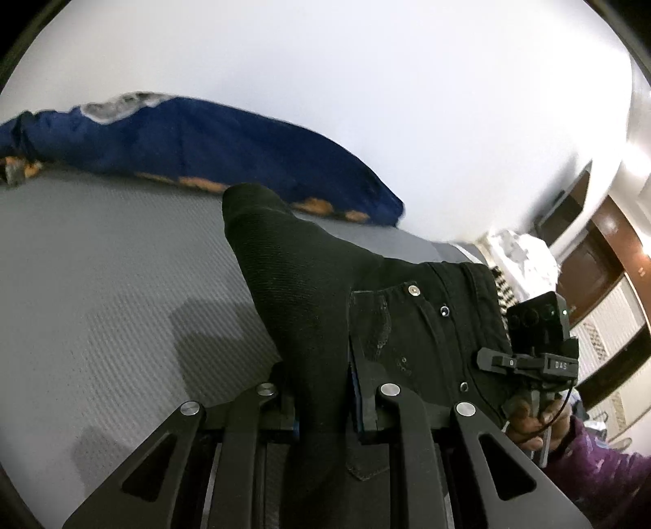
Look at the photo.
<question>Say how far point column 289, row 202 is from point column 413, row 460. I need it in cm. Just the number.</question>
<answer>35.8</answer>
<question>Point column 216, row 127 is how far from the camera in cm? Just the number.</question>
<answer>23.5</answer>
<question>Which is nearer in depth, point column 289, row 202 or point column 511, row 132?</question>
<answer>point column 289, row 202</answer>
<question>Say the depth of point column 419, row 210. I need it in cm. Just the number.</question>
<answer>65.0</answer>
